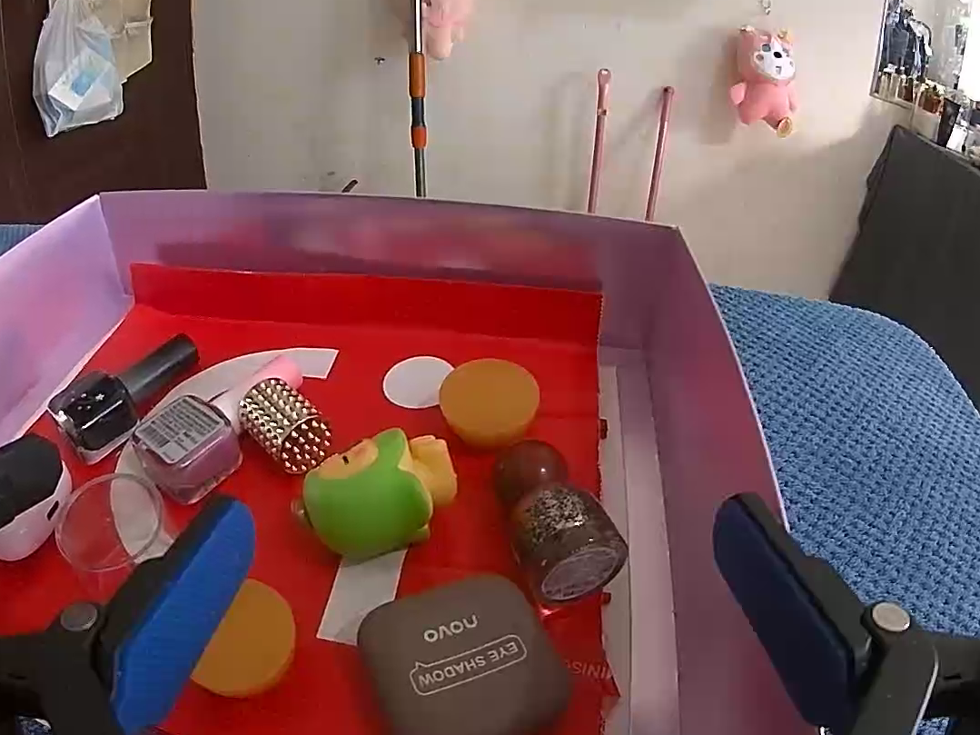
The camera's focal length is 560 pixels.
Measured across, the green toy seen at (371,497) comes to 33 millimeters.
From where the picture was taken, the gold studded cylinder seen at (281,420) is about 188 millimeters away.
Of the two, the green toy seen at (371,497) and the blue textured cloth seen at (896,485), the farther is the blue textured cloth.
